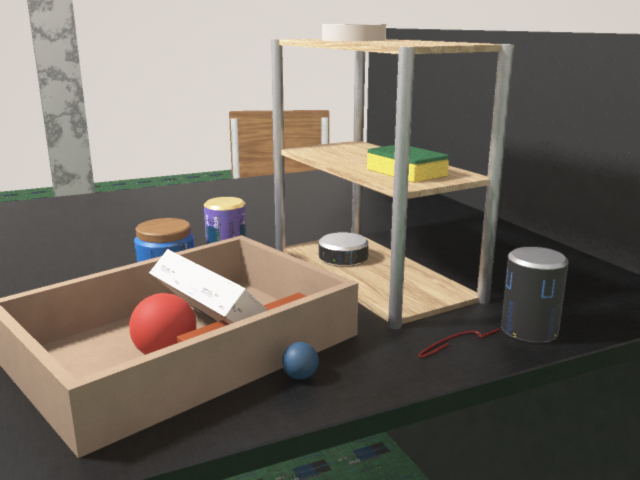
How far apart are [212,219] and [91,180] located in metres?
1.256

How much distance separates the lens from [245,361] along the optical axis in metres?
0.730

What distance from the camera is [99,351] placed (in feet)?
2.642

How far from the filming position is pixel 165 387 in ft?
2.176

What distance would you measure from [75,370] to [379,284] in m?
0.458

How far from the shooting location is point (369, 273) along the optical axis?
103.8 centimetres

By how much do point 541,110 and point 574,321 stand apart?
48.0 centimetres

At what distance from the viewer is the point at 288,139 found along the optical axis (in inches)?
106.69

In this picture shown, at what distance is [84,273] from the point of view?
3.479 ft

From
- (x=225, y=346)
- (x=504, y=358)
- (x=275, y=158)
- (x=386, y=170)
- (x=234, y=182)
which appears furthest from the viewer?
(x=234, y=182)

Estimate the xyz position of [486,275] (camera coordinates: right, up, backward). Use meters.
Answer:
(0.243, -0.052, -0.933)

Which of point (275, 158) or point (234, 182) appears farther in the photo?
point (234, 182)

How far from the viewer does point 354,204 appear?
1208 millimetres

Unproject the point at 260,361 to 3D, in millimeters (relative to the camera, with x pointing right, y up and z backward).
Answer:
(-69, -142, -746)

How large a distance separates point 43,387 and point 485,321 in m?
0.568

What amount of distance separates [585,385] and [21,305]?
3.208 feet

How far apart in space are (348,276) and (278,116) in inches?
11.54

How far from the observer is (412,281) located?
1.007 m

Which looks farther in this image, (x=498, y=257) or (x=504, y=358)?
(x=498, y=257)

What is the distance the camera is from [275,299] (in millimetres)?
955

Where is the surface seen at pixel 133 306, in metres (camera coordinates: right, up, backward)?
(-0.262, -0.093, -0.898)

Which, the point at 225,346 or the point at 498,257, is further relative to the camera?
the point at 498,257

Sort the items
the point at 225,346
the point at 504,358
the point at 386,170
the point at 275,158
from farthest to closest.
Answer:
the point at 275,158 → the point at 386,170 → the point at 504,358 → the point at 225,346
